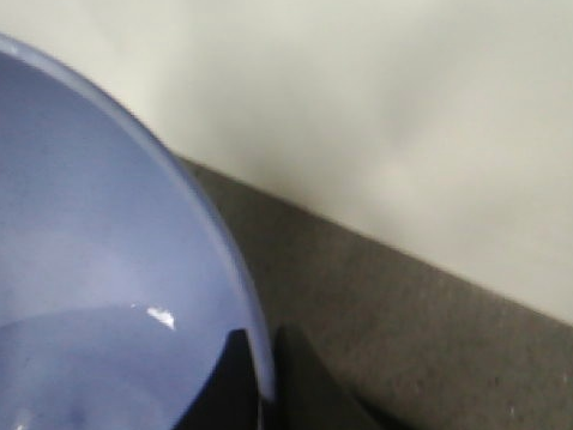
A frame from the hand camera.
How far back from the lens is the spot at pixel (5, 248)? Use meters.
Somewhere near 0.149 meters.

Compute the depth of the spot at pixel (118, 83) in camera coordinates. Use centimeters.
I'd say 47.4 centimeters.

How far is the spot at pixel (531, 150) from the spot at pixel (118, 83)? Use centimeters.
That's roughly 31.8 centimeters.

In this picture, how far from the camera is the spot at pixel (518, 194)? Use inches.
13.5 inches or so.

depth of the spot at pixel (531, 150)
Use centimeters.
31.7 centimeters or so.

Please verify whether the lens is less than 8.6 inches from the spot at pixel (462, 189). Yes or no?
No.

